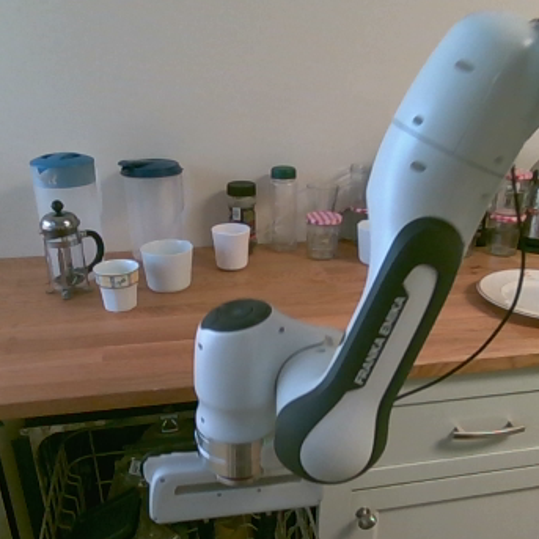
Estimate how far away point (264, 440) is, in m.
0.666
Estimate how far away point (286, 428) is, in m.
0.587
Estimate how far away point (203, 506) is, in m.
0.716
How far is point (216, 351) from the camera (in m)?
0.617
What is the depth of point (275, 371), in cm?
64.1
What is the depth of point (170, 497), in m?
0.703
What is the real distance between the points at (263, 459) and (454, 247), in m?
0.299
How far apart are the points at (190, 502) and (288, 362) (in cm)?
20.3
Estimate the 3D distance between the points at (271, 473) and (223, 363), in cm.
15.9
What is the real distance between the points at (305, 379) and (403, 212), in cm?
18.1
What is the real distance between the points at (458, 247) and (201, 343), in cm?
26.2
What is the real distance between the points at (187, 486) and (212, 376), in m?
0.155
